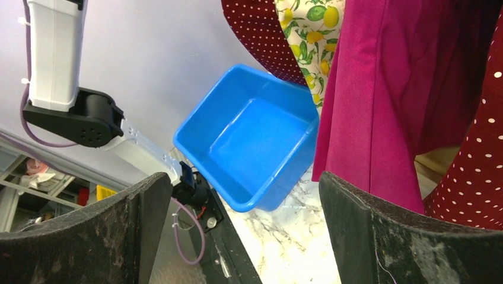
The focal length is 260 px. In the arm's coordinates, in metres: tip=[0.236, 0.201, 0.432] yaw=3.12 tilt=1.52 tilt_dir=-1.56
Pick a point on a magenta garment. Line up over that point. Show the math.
Magenta garment: pixel (402, 94)
Where the gripper would land: (370, 279)
Error right in the picture ≈ 0.110 m
Error up in the picture ≈ 0.106 m
Picture right, in the arm's axes = (cos(yaw), sin(yaw)) = (cos(3.12), sin(3.12)) = (-1.000, 0.022)
Picture up, in the arm's axes = (-sin(yaw), cos(yaw)) = (-0.022, -1.000)
Move = error right × picture right + error up × picture up = 0.110 × (-1.000, 0.022) + 0.106 × (-0.022, -1.000) = (-0.112, -0.104) m
New position = tip + move = (0.236, 0.201) + (-0.112, -0.104) = (0.124, 0.097) m
Length of the move = √((-0.112)² + (-0.104)²) = 0.153 m
Lined up before the move (within 0.02 m)? 0.153 ≥ 0.02, so no
